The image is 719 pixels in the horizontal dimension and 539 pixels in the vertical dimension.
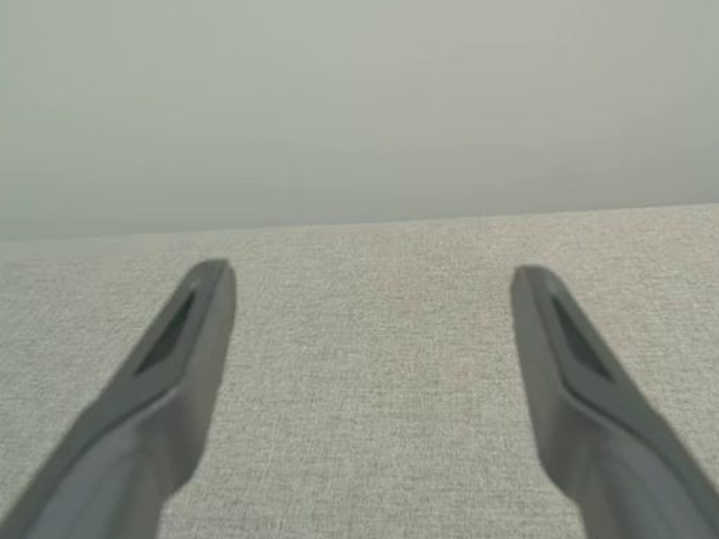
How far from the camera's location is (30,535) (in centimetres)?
6.6

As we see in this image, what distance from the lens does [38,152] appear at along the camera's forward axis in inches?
29.41

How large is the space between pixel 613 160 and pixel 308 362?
41.3cm

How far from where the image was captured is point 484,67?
23.95 inches

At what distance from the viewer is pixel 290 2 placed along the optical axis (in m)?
0.604

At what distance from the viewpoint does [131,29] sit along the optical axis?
0.645 m

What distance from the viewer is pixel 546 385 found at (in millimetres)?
90

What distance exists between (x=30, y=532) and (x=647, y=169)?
0.653 meters

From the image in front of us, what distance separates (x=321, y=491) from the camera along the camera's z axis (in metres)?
0.284

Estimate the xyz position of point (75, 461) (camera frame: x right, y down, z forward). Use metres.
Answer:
(-0.030, 0.020, 0.075)

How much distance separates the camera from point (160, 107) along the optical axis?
0.688 meters

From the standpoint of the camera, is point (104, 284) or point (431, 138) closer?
point (104, 284)

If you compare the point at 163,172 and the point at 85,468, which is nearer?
the point at 85,468

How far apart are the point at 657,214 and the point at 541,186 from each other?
21.6 cm

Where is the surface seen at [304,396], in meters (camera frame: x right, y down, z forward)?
(-0.026, 0.059, 0.330)

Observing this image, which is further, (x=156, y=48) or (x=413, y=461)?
(x=156, y=48)

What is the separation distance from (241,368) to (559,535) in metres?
0.168

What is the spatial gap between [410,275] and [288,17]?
0.318 metres

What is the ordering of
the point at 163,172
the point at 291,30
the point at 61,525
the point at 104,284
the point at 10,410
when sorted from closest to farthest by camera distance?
the point at 61,525 < the point at 10,410 < the point at 104,284 < the point at 291,30 < the point at 163,172

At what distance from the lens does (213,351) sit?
0.316 feet

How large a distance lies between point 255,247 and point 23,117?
413 mm

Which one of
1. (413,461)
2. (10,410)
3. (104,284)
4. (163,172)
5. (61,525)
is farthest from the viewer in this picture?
(163,172)

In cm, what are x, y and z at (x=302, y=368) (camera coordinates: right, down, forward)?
(-2.8, 4.8, 34.8)
